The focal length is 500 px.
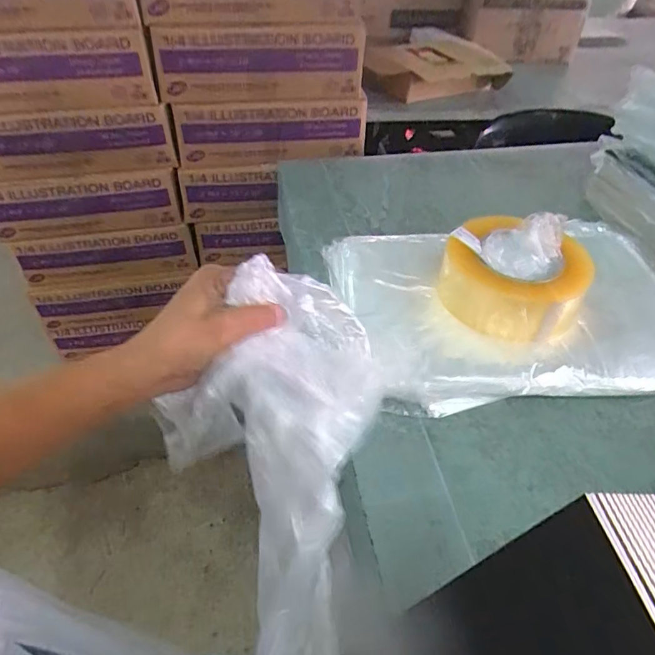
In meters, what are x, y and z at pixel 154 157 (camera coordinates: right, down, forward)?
(-0.417, -0.408, 1.205)

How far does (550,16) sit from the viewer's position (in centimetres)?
178.3

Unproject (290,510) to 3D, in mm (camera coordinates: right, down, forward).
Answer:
(-23, 116, 317)

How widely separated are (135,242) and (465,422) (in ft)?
3.583

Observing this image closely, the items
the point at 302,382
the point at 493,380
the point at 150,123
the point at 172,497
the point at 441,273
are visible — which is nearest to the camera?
the point at 302,382

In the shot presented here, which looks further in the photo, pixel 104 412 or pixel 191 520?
pixel 191 520

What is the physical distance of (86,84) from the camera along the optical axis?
1.159 meters

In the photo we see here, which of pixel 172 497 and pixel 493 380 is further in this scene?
pixel 172 497

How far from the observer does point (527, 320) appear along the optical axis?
17.81 inches

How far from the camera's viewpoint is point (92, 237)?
1262 mm

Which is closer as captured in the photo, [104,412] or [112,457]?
[104,412]

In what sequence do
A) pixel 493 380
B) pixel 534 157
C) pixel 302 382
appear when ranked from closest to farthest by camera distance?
pixel 302 382
pixel 493 380
pixel 534 157

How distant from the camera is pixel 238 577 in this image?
115.7 cm

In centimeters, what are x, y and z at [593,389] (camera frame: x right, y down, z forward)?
(23.6, 5.5, 44.4)

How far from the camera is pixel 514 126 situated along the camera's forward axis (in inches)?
48.86

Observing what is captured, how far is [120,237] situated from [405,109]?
2.825 ft

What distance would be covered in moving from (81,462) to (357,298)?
1.174 meters

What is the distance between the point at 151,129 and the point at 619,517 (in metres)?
1.231

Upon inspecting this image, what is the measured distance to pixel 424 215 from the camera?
65.7 centimetres

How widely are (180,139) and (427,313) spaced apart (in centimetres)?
92.7

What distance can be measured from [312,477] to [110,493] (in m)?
1.197

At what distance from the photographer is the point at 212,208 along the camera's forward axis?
1.237m

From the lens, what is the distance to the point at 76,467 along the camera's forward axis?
53.65 inches
